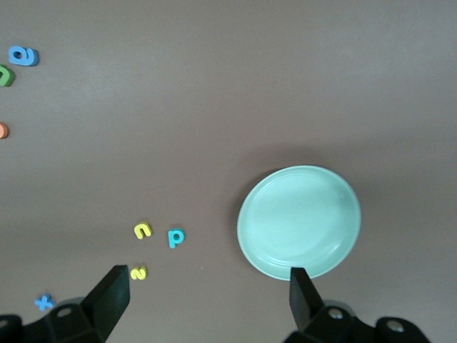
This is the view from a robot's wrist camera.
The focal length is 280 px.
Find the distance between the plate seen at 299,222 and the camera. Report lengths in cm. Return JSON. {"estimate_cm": 46}
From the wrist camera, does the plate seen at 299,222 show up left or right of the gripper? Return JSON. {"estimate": "right"}
